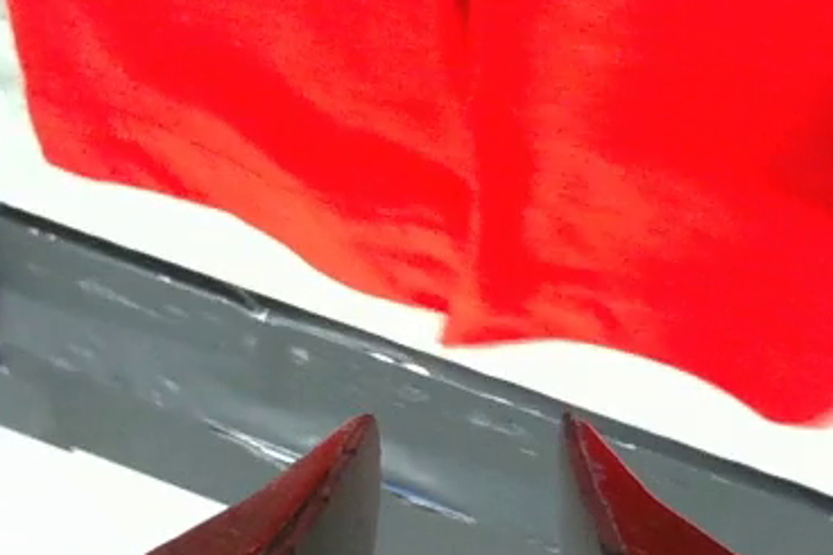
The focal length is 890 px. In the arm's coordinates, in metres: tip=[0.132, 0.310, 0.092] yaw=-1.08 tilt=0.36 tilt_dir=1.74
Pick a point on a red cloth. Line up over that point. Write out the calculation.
Red cloth: at (639, 73)
Where the gripper would land: (580, 212)
Offset right in the image ≈ 0.008 m
Offset up in the image ≈ 0.032 m
Image right, in the arm's axes = (cos(yaw), sin(yaw)) = (cos(-1.08), sin(-1.08)) = (0.471, -0.882)
Image up, in the arm's axes = (-sin(yaw), cos(yaw)) = (0.882, 0.471)
Move = offset right * image right + offset up * image up = 0.008 * (0.471, -0.882) + 0.032 * (0.882, 0.471) = (0.032, 0.008) m
Goal = tip + move = (0.132, 0.310) + (0.032, 0.008) = (0.164, 0.318) m
Distance to move = sqrt(0.032^2 + 0.008^2) = 0.033 m
Lined up already (within 0.02 m)? 0.033 >= 0.02, so no
